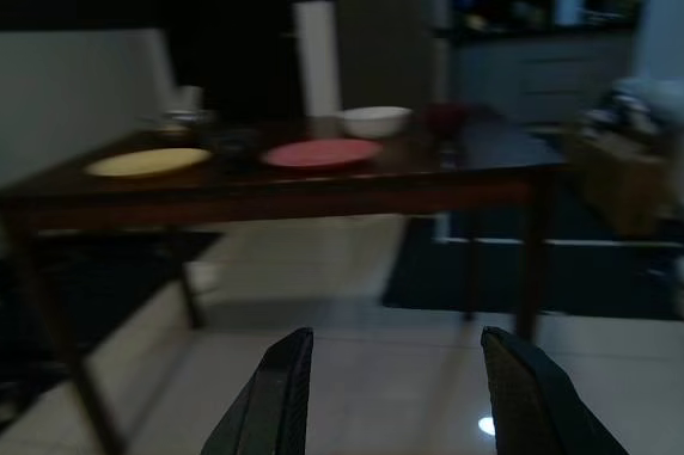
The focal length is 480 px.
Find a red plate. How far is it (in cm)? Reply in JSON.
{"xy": [303, 158], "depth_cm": 87.5}
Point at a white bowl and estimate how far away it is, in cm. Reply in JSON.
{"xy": [364, 122], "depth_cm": 97.0}
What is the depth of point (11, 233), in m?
0.867
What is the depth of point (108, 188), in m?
0.835
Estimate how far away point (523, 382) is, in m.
0.086
